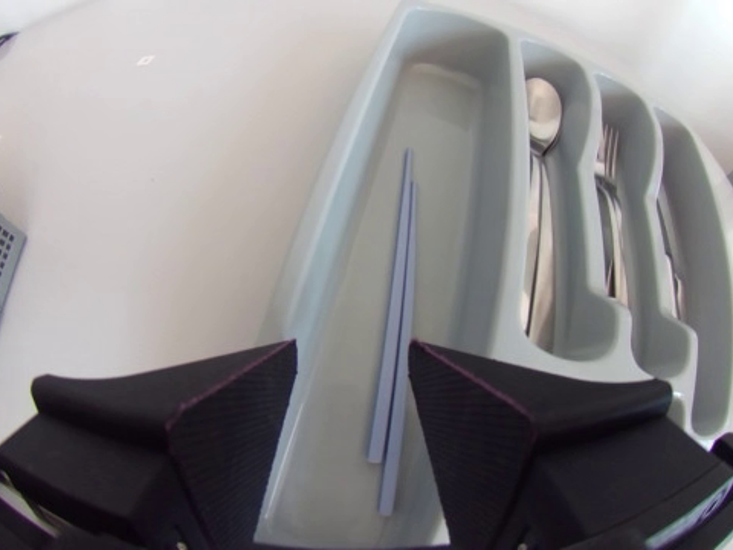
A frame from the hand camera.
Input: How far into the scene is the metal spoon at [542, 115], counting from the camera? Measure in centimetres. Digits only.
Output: 20.9
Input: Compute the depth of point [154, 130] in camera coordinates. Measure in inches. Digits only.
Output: 8.3
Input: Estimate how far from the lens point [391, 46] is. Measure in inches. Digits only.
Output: 6.9
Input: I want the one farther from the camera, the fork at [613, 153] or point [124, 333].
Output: fork at [613, 153]
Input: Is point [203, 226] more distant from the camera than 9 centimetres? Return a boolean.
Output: true
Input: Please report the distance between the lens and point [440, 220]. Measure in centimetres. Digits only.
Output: 19.3
